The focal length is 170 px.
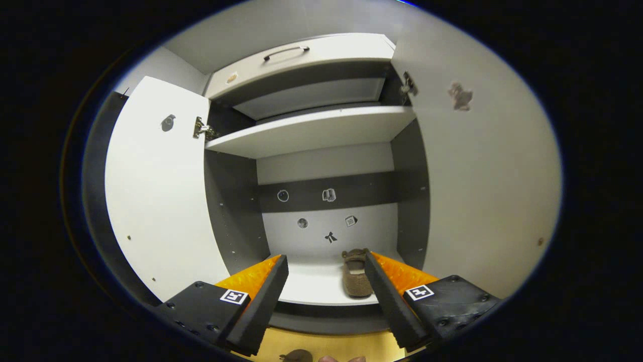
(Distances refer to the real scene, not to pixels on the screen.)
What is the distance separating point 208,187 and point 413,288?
1.364ft

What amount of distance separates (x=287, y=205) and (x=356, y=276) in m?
0.377

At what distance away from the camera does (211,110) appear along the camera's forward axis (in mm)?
306

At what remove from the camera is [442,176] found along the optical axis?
0.189 metres

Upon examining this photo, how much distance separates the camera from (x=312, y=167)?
567 millimetres

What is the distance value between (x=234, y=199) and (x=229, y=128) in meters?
0.243

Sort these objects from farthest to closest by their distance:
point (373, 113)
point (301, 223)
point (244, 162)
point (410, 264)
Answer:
point (301, 223), point (244, 162), point (410, 264), point (373, 113)

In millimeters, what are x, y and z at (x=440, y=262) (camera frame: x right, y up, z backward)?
(193, -143, -182)

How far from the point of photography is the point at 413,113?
23.5cm

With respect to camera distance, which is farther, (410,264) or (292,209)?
(292,209)

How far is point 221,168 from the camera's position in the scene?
14.68 inches

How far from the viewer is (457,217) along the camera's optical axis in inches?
6.02

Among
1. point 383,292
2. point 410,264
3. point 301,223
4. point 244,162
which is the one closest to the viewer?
point 383,292

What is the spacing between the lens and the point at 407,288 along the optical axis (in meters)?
0.070

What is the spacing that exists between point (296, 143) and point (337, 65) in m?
0.257

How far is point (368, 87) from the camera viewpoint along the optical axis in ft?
1.220

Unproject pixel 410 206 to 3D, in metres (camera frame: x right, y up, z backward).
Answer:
(0.230, -0.065, -0.376)

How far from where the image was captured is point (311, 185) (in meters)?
0.567

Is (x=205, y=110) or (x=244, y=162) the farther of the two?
(x=244, y=162)

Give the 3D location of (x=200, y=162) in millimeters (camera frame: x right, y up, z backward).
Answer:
(-278, 58, -288)

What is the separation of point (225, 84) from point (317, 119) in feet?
0.936

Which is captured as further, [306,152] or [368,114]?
[306,152]

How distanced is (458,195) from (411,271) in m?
0.136
